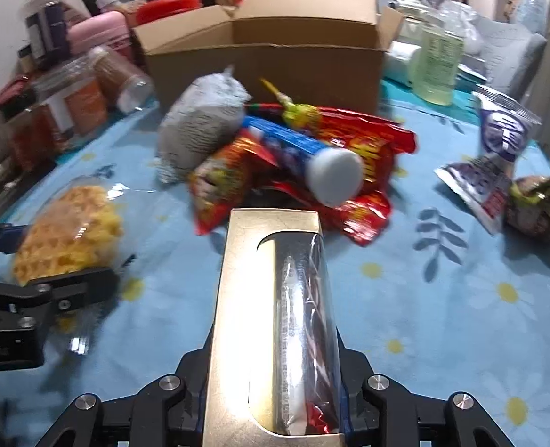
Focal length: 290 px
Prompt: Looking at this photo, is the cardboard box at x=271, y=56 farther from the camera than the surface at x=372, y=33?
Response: No

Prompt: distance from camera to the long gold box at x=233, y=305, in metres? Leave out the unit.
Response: 0.088

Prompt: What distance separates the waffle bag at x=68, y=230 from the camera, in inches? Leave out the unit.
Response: 5.1

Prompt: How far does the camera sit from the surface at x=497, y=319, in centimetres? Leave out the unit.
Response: 11.9

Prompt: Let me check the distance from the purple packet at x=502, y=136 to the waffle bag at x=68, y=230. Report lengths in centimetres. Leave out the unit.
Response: 28.9

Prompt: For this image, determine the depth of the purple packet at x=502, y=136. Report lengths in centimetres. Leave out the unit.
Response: 15.8

